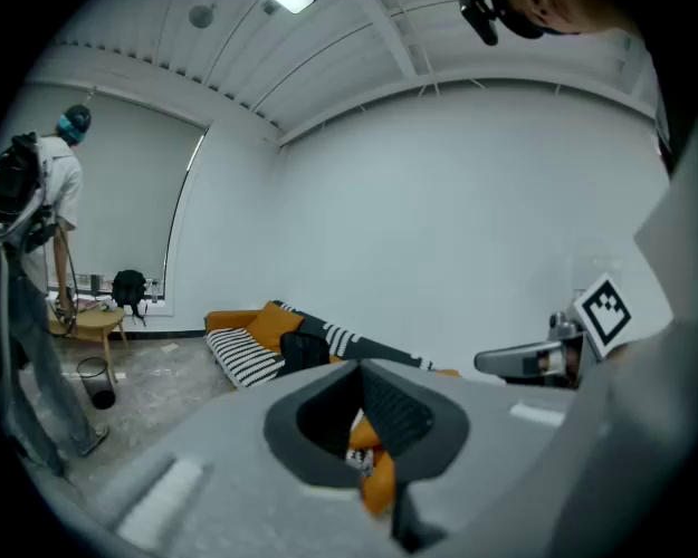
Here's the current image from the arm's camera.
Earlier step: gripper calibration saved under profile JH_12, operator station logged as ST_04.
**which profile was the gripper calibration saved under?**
It was saved under profile JH_12.

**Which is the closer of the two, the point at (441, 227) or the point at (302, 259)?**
It's the point at (441, 227).

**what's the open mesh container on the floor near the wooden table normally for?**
It's a waste bin, normally used for holding trash.

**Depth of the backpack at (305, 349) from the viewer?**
Around 66 centimeters.

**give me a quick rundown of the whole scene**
It's a fisheye view of a room with plain white walls, with grey gripper hardware in the foreground. A person wearing gear on their back stands on the left by a small wooden table, near a window with its shade down. A couch with orange cushions and black-and-white striped fabric sits along the far wall.

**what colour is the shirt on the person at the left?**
The shirt is white.

